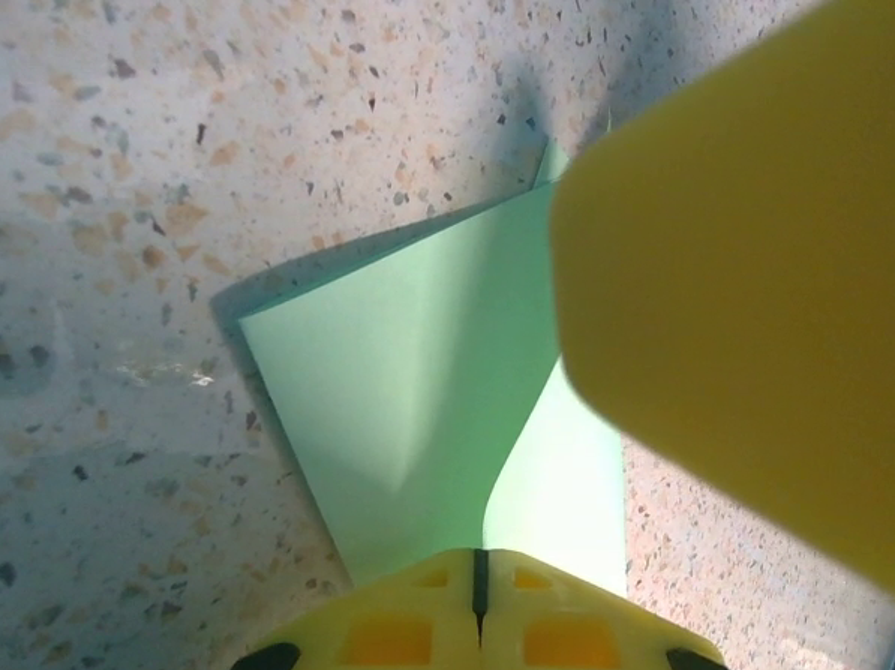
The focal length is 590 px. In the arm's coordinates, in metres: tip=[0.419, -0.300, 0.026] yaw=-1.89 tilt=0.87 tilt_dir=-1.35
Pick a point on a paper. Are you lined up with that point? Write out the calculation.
Paper: pixel (419, 388)
Going straight down, the gripper lands at: (425, 547)
Offset right in the picture ~ -0.002 m
Offset up in the picture ~ 0.029 m
Picture right, in the arm's axes = (cos(yaw), sin(yaw)) = (cos(-1.89), sin(-1.89)) = (-0.314, -0.949)
Picture up, in the arm's axes = (-sin(yaw), cos(yaw)) = (0.949, -0.314)
Move = offset right * picture right + offset up * picture up = -0.002 * (-0.314, -0.949) + 0.029 * (0.949, -0.314) = (0.028, -0.007) m
New position = tip + move = (0.419, -0.300) + (0.028, -0.007) = (0.447, -0.307) m
Length of the move = sqrt(0.028**2 + (-0.007)**2) = 0.029 m
Lined up (within 0.02 m)? 0.029 >= 0.02, so no
